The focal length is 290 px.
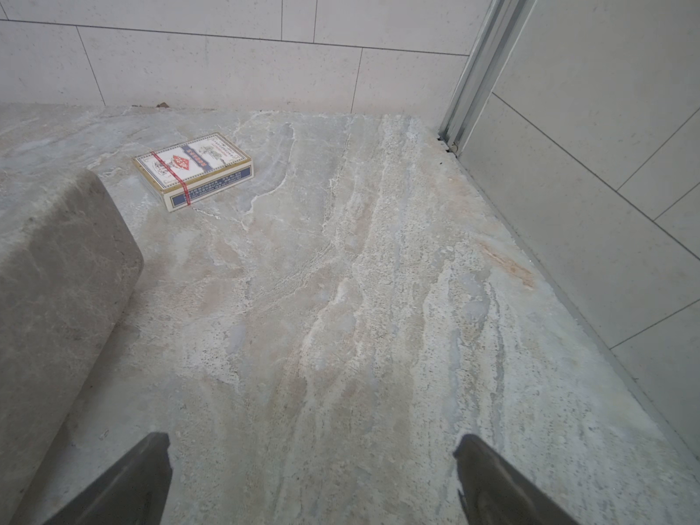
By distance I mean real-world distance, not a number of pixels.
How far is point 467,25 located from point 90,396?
1.700 ft

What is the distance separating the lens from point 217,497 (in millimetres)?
124

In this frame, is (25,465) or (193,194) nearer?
(25,465)

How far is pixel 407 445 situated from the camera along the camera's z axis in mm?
158

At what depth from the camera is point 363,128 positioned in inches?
15.49

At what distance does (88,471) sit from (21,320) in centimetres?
7.5

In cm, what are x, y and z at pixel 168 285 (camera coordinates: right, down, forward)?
(-12.5, 1.4, 18.8)

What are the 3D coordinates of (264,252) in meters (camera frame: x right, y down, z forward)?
(-0.068, -0.007, 0.223)

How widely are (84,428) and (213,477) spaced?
69 mm

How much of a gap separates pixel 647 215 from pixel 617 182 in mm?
35

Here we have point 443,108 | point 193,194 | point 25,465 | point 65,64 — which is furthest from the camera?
point 443,108

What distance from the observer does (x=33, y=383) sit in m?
0.095

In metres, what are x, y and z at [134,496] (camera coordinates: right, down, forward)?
(-0.056, 0.056, 0.067)

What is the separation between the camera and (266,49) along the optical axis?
0.347 metres

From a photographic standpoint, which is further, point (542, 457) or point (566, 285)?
point (566, 285)

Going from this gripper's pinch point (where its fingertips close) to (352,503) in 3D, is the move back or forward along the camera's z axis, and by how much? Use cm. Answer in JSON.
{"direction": "forward", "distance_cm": 4.3}

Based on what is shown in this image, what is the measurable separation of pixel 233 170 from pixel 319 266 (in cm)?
12.5

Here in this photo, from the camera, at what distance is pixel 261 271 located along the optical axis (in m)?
0.210

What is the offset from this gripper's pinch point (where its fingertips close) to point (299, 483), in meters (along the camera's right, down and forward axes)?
(-0.012, 0.044, 0.043)

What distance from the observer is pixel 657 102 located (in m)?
0.268

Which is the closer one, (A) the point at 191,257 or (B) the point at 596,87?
(A) the point at 191,257

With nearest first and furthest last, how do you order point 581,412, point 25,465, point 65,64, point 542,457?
1. point 25,465
2. point 542,457
3. point 581,412
4. point 65,64

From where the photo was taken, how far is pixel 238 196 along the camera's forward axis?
26.1 centimetres

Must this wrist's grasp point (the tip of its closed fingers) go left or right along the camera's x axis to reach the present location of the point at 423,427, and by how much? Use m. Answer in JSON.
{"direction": "right", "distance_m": 0.051}

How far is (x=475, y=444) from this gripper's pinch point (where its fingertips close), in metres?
0.048

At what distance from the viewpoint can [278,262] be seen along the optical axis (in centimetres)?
21.9

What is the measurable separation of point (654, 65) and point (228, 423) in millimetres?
393
